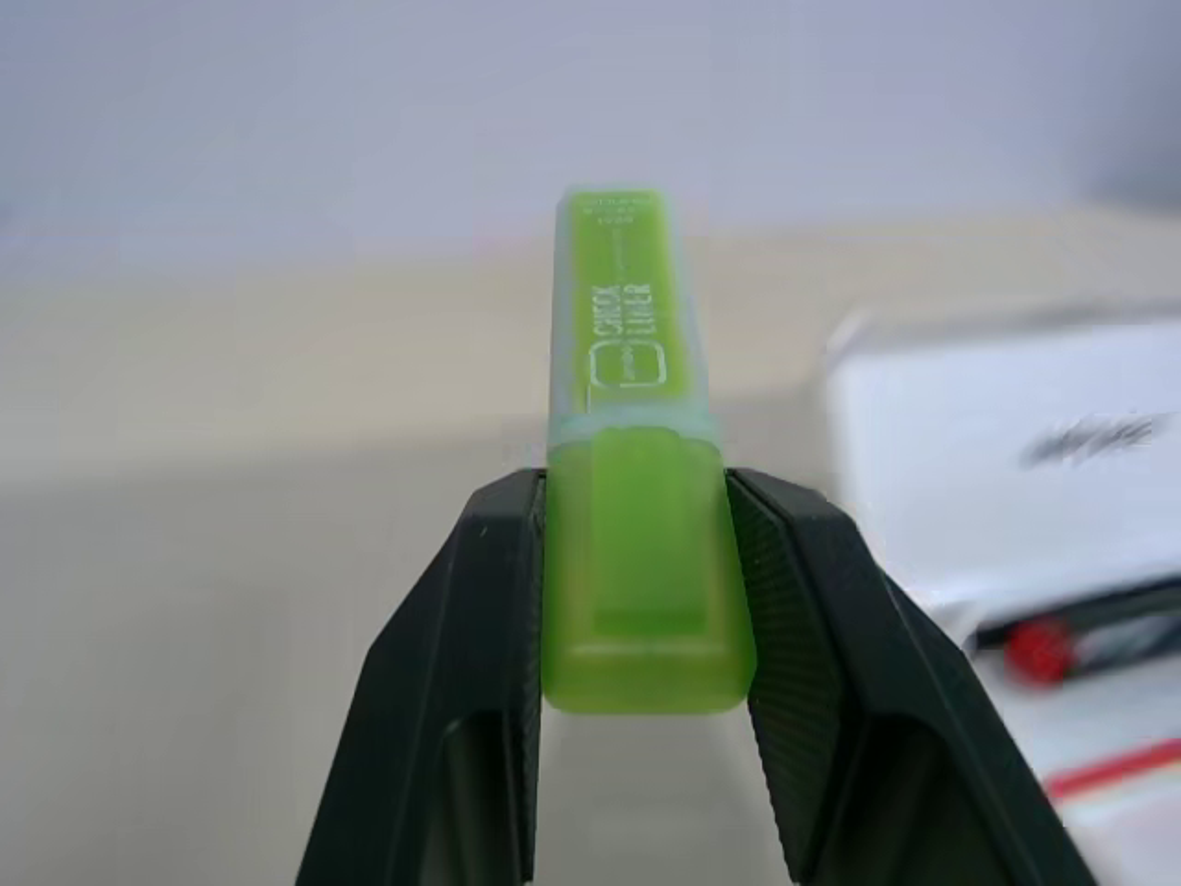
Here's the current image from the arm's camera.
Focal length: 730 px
Input: Check whether the width of the light-green highlighter is under 1 centimetre.
Output: no
Input: What's the range from the camera to the light-green highlighter in cm?
Output: roughly 8.9 centimetres
